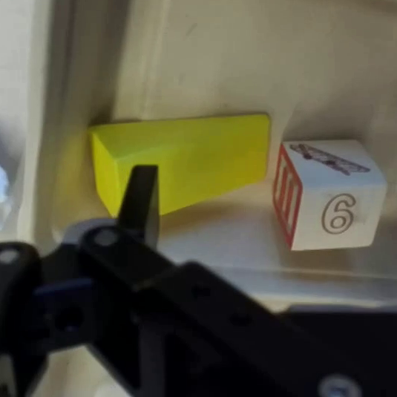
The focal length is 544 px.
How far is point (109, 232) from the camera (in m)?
0.118
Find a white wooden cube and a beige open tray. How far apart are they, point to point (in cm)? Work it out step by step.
White wooden cube: pixel (334, 197), depth ≈ 18.3 cm
Beige open tray: pixel (316, 49), depth ≈ 19.3 cm
Difference in the image plane ≈ 5.2 cm
Depth difference = 19.3 - 18.3 = 1.0 cm
Distance = √(difference in the image plane² + depth difference²) = √(5.2² + 1.0²) = 5.3 cm
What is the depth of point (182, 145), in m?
0.184
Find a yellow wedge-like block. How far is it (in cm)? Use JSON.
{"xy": [205, 155], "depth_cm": 19.1}
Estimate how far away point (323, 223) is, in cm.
18.9
